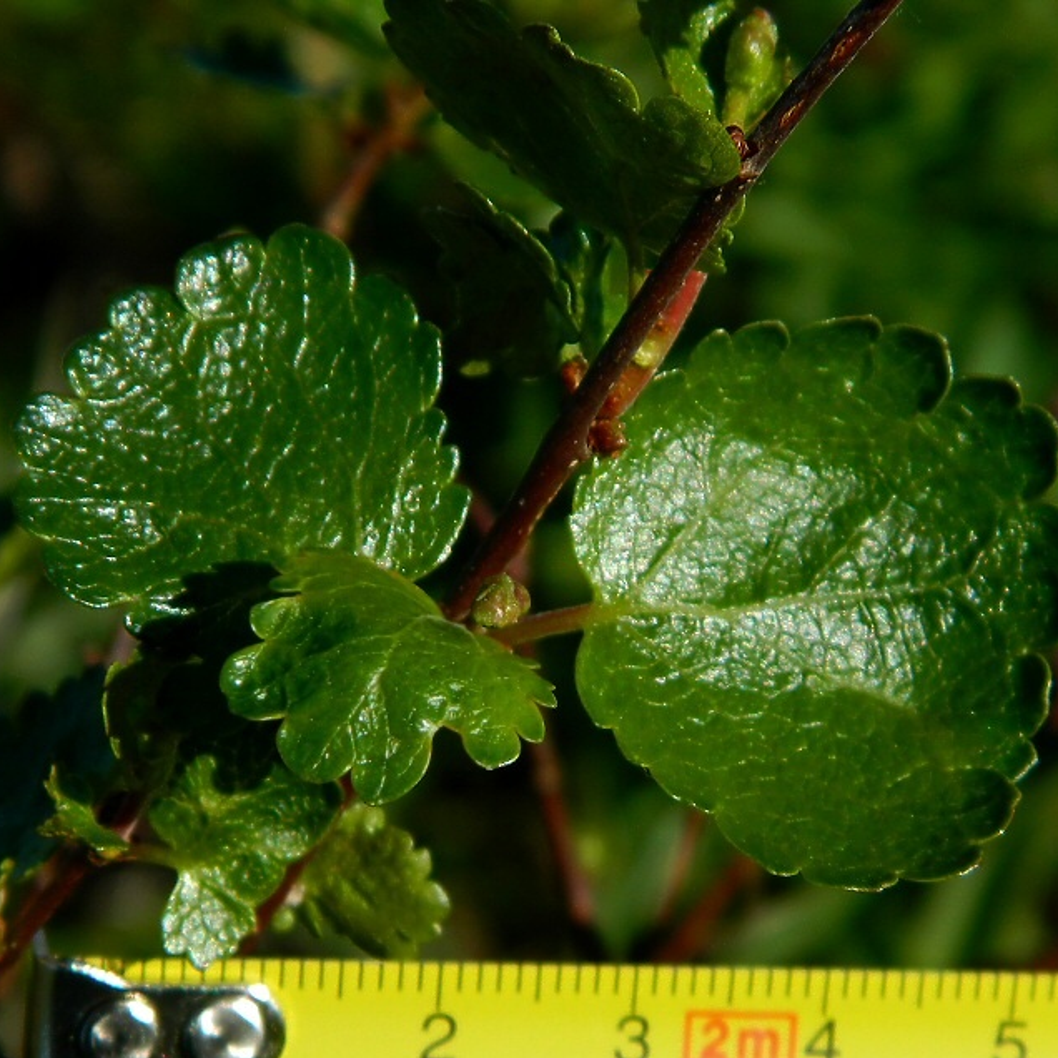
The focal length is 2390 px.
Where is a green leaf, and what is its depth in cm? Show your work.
Position in the image: (827, 594)
Edge pixels: (797, 340), (867, 884)
Size in pixels = √((867 - 797)² + (884 - 340)²) = 548 px
Actual size ≈ 2.8 cm
Distance = focal length · actual size / size in pixels = 2390 · 2.8 / 548 = 12.2 cm
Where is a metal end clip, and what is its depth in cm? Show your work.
Position in the image: (143, 1032)
Edge pixels: (30, 1035), (283, 1032)
Size in pixels = √((283 - 30)² + (1035 - 1032)²) = 253 px
Actual size ≈ 1.5 cm
Distance = focal length · actual size / size in pixels = 2390 · 1.5 / 253 = 14.2 cm
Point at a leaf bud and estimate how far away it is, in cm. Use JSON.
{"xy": [752, 69], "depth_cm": 11.6}
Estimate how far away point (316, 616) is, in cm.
11.4
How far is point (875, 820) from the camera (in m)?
0.120
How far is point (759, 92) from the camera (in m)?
0.117
